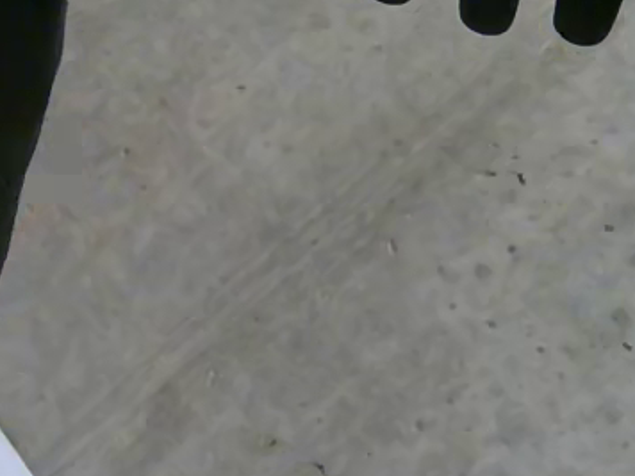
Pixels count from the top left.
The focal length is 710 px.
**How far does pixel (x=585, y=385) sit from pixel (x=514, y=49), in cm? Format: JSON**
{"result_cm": 27.2}

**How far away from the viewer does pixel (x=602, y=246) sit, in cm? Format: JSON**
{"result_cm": 51.2}

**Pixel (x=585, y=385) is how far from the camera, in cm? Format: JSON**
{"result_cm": 48.7}

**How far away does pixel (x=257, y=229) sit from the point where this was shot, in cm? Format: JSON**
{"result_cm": 56.0}

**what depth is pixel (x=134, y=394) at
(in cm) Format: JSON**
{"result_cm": 54.1}

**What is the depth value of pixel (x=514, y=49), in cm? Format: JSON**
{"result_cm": 56.7}

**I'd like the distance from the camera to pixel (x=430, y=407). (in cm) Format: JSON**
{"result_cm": 50.1}

